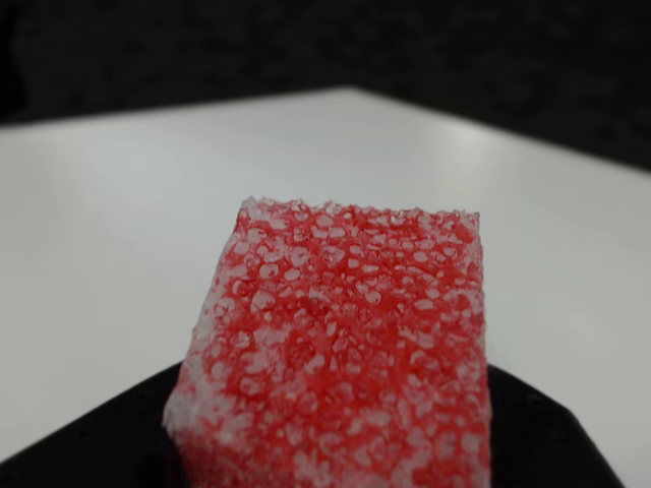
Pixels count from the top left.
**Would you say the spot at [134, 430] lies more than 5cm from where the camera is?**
yes

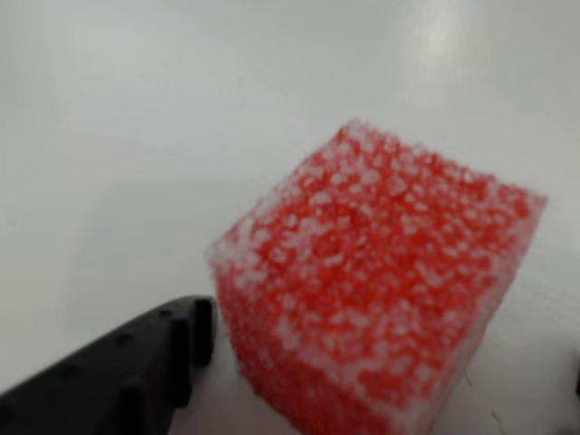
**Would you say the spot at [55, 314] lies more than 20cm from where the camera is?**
no

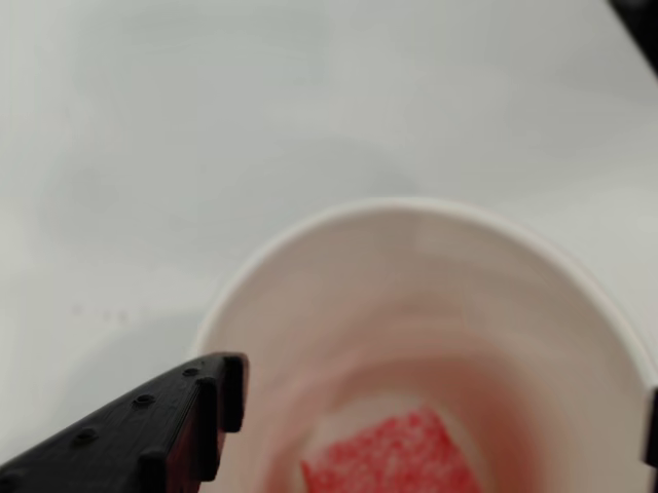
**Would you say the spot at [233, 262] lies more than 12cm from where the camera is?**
yes

